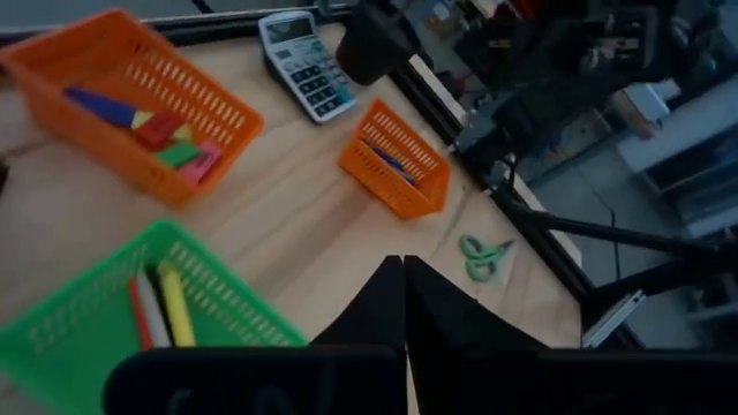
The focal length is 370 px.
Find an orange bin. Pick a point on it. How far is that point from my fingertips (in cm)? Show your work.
Where the fingertips would meet: at (406, 276), depth ≈ 11.0 cm
Orange bin: at (106, 55), depth ≈ 32.2 cm
Ahead = object depth - fingertip depth = 32.2 - 11.0 = 21.2 cm
Right of the fingertips ≈ -24.1 cm
Down from the fingertips ≈ -15.4 cm
Total distance = √(ahead² + right² + down²) = √(21.2² + (-24.1)² + (-15.4)²) = 35.6 cm
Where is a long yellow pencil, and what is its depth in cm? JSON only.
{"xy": [182, 333], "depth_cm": 25.5}
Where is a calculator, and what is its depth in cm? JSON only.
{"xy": [303, 68], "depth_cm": 50.1}
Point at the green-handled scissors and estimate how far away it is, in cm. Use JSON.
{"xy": [482, 254], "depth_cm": 58.8}
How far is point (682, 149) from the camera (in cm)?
355.6
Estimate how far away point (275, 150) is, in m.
0.427
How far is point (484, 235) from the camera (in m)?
0.636
